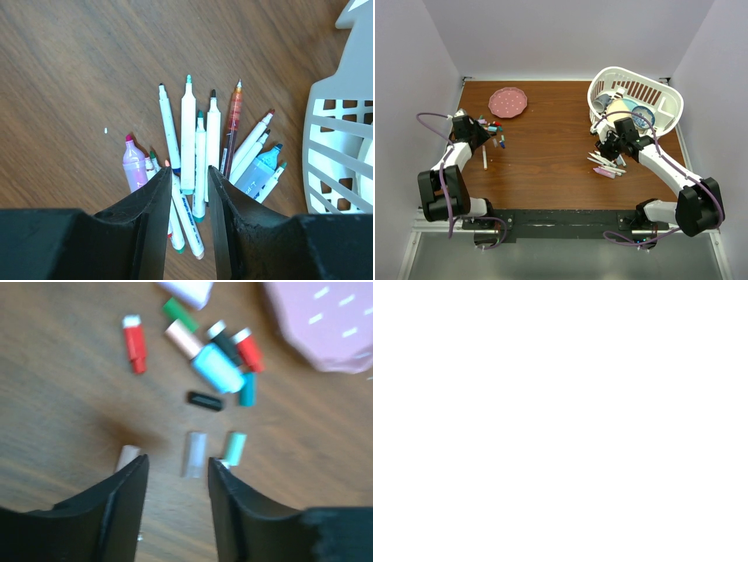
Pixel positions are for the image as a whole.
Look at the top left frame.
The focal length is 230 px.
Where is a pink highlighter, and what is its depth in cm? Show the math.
Location: (134, 163)
Opposite edges: (122, 164), (145, 161)
Apparent span = sqrt((145 - 122)^2 + (164 - 161)^2) = 23 px
True span ≈ 2.1 cm
Depth = focal length * true span / apparent span = 230 * 2.1 / 23 = 21.0 cm
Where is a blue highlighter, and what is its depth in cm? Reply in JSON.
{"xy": [259, 169], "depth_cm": 22.0}
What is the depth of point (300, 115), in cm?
22.5
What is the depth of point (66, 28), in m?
0.197
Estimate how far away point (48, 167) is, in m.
0.221
